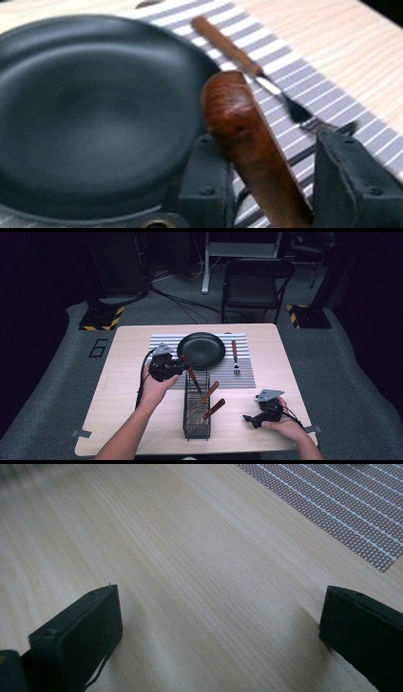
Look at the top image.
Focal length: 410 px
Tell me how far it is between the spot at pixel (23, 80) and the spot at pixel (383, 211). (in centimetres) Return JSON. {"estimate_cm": 32.1}
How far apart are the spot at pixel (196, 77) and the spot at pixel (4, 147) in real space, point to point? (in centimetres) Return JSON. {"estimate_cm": 15.4}
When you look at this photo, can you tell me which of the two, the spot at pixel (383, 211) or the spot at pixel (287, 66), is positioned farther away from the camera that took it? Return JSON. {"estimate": "spot at pixel (287, 66)"}
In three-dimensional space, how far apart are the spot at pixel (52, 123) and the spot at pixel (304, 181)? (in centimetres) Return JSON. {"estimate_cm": 19.6}
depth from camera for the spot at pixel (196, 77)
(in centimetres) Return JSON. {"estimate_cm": 35.2}
